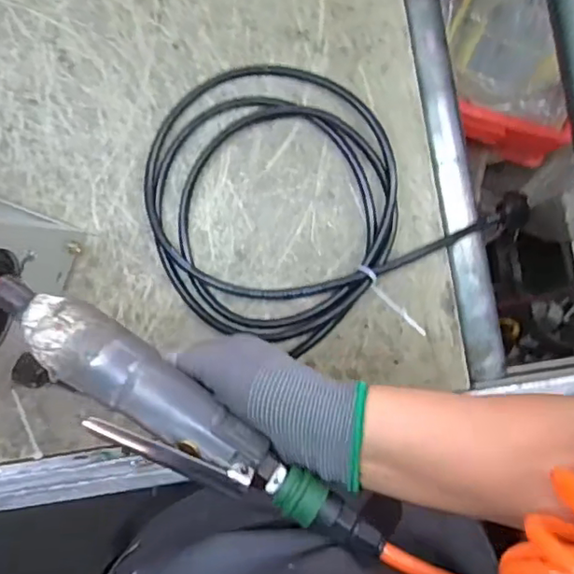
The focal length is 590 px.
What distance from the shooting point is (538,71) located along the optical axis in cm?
67.5

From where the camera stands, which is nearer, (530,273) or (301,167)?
(301,167)

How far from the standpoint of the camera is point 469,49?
0.70m

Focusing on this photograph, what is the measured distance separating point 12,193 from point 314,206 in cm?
28.2

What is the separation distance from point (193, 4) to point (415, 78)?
0.711 ft

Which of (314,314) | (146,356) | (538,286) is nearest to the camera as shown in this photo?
(146,356)

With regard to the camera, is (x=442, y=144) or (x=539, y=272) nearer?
(x=442, y=144)

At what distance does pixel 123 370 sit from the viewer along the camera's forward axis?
0.32 m

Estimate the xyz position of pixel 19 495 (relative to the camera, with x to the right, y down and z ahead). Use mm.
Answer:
(-250, 193, 562)

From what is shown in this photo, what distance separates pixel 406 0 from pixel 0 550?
1296 mm

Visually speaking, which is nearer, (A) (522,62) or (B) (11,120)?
(B) (11,120)

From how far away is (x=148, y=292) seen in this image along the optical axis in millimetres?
545

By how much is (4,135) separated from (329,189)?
30.9 centimetres

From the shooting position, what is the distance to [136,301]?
0.55m

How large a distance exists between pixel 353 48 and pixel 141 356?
0.35m

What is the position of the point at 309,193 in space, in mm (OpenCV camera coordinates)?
(20, -85, 531)

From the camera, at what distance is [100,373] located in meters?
0.32

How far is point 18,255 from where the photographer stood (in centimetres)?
43.8

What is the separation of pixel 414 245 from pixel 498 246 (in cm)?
66.1

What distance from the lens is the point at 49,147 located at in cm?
54.5

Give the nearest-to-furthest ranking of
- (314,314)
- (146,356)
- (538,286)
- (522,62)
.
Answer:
(146,356) < (314,314) < (522,62) < (538,286)

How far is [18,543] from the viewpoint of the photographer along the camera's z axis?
49.10 inches

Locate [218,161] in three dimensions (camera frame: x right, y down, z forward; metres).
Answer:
(-0.063, -0.115, 0.535)
